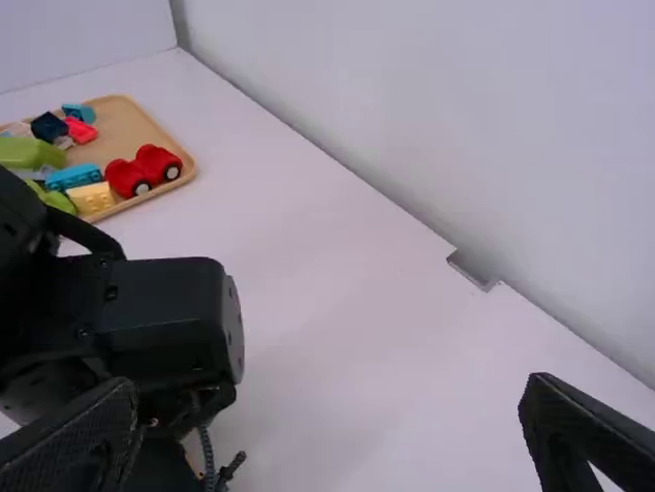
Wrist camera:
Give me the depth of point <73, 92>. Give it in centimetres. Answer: Around 70.5 centimetres.
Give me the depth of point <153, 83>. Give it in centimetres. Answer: Around 74.6 centimetres.
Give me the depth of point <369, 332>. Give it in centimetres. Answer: Around 43.4 centimetres.
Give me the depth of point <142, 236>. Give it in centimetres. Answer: Around 50.0 centimetres.
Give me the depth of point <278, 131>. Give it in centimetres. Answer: Around 67.0 centimetres.
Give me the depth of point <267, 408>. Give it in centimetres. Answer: Around 37.3 centimetres.
